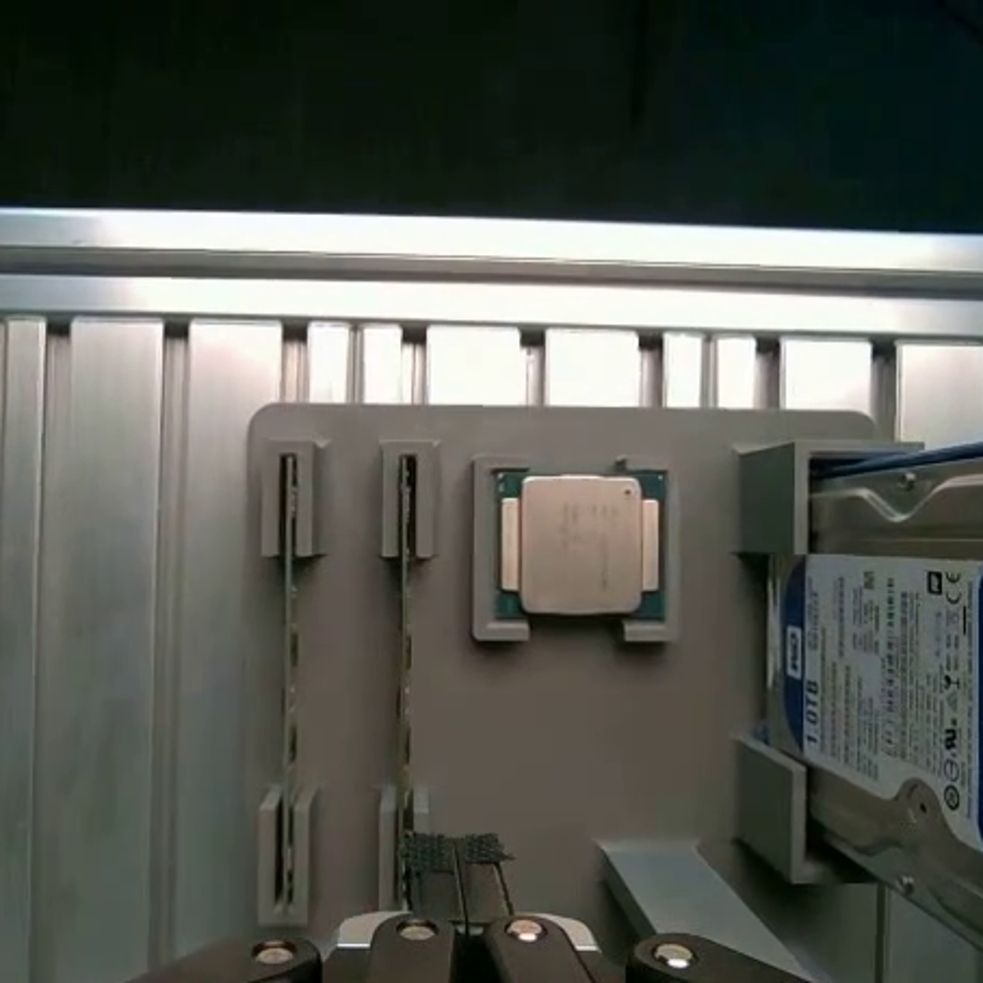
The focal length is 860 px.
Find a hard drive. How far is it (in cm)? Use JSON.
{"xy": [940, 618], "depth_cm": 18.4}
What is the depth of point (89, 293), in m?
0.287
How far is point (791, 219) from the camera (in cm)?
113.4
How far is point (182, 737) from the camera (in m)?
0.284
